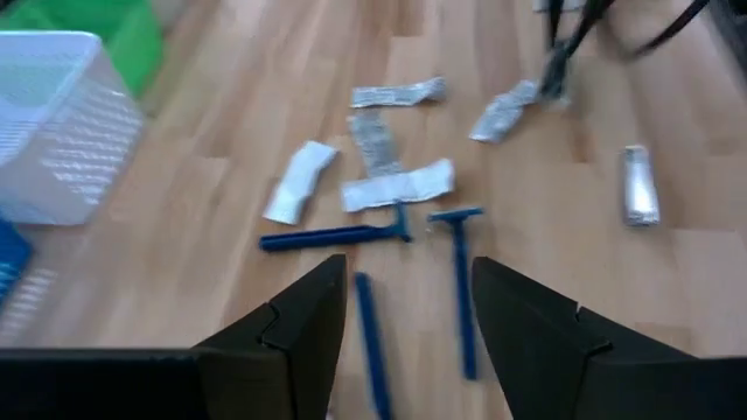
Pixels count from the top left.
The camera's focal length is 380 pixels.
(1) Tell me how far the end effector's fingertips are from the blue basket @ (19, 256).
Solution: 0.342 metres
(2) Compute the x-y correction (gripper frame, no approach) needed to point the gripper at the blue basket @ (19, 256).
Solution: left 0.289 metres, then down 0.076 metres
